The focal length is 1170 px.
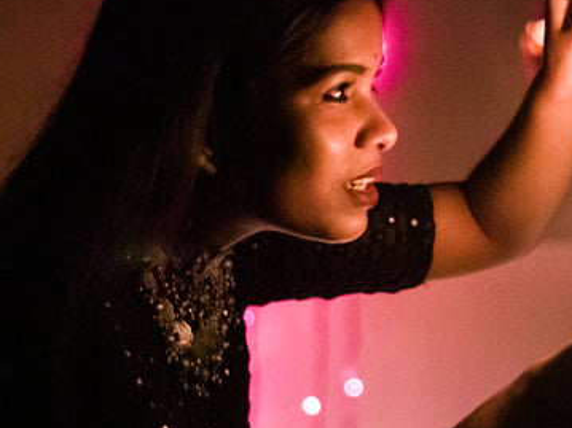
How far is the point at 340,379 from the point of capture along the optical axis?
105 inches

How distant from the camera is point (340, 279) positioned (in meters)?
1.99

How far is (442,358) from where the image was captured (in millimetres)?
2738

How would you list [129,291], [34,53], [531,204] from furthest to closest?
[34,53] → [531,204] → [129,291]

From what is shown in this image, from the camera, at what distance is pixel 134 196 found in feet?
5.11

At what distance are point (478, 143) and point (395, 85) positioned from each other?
245 millimetres

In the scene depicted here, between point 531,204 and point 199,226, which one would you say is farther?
point 531,204

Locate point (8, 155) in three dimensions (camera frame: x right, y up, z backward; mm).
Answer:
(-556, 119, -2443)

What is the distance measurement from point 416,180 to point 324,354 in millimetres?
450

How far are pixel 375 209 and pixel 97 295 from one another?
1.98ft

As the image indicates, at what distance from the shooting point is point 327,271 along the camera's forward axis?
1981 mm

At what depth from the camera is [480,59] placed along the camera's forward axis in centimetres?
269

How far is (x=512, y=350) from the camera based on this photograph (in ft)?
9.11

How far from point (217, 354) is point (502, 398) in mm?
427

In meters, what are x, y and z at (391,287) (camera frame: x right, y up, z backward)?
(0.18, -0.13, -2.04)

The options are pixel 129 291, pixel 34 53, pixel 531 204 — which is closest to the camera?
pixel 129 291

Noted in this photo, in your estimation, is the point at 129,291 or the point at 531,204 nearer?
the point at 129,291

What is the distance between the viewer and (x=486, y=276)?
2732 millimetres

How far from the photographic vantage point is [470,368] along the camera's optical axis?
2757 millimetres

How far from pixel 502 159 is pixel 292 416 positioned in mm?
880

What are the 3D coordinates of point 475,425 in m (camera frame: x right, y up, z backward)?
(0.25, -0.28, -1.55)

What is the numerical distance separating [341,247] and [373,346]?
78cm
